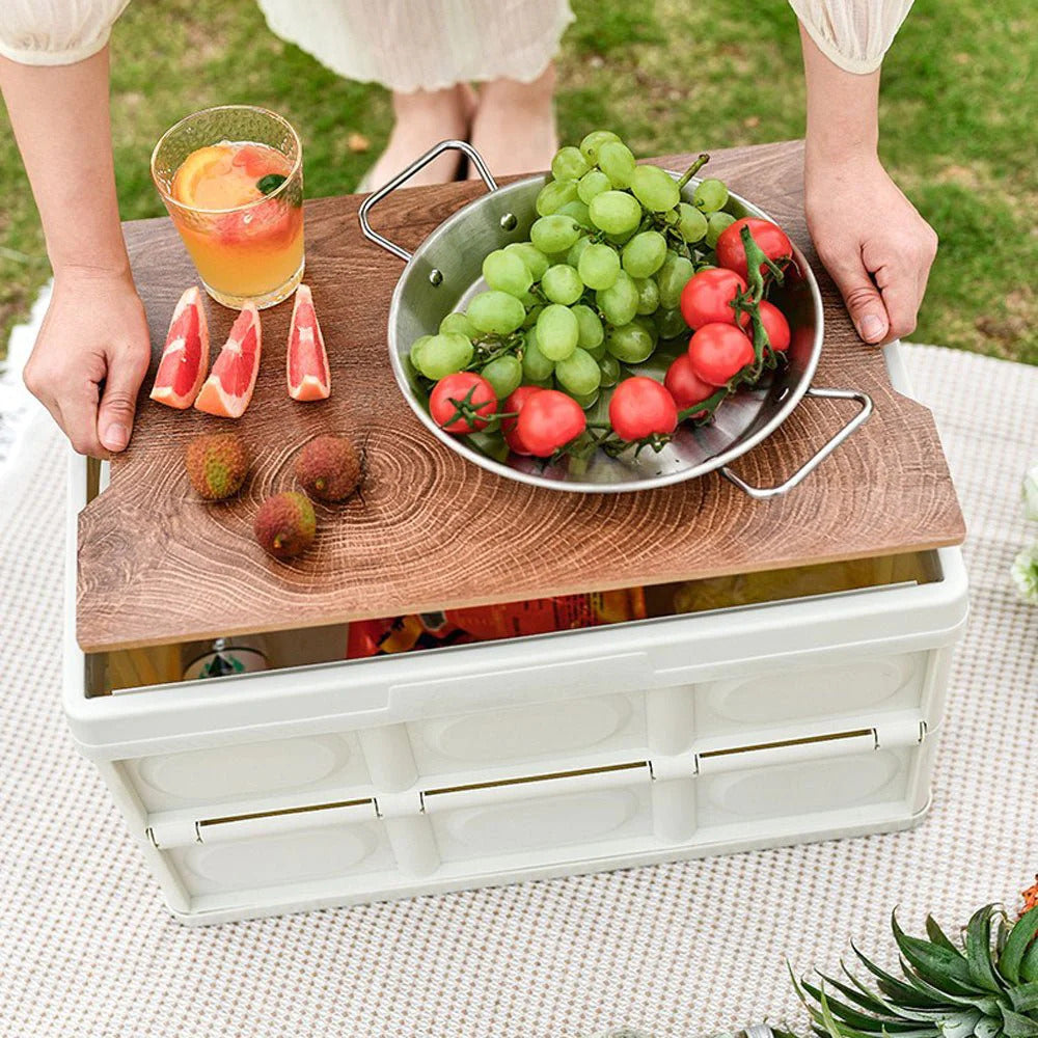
Query: Tell me the distance from the viewpoint to the white plastic storage box seen at column 525, row 745.
Result: Approximately 1.29 m.
Query: Camera distance of the green grape bunch seen at column 583, row 276?
Result: Somewhere near 1.21 m.
Query: What is the longest dimension of the white plastic storage box seen at column 525, row 745?
Result: close to 0.49 m
Query: Can you tell how far the snack bag inside box seen at column 493, row 623 is from the camera?
Result: The depth is 1.27 m.
